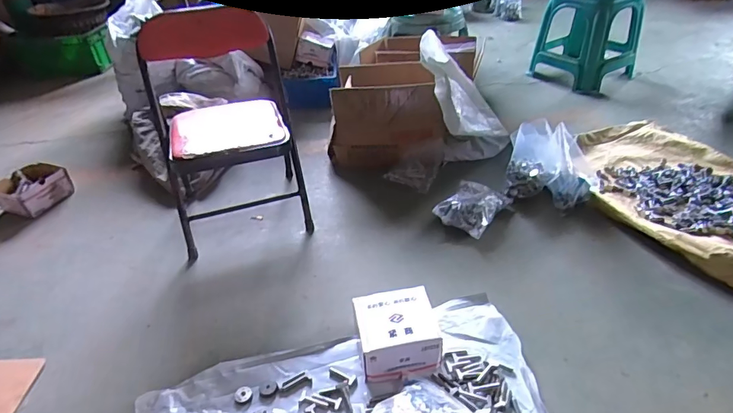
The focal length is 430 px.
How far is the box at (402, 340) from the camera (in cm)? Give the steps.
Edges: (391, 290), (407, 378)
Physical size: about 16.8 cm
Apparent size = sqrt((407 - 391)^2 + (378 - 290)^2) = 89 px
Depth = focal length * physical size / apparent size = 430 * 16.8 / 89 = 81.2 cm
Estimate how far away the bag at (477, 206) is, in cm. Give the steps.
Edges: (432, 212), (512, 200)
Physical size: about 21.7 cm
Apparent size = sqrt((512 - 432)^2 + (212 - 200)^2) = 81 px
Depth = focal length * physical size / apparent size = 430 * 21.7 / 81 = 115.2 cm
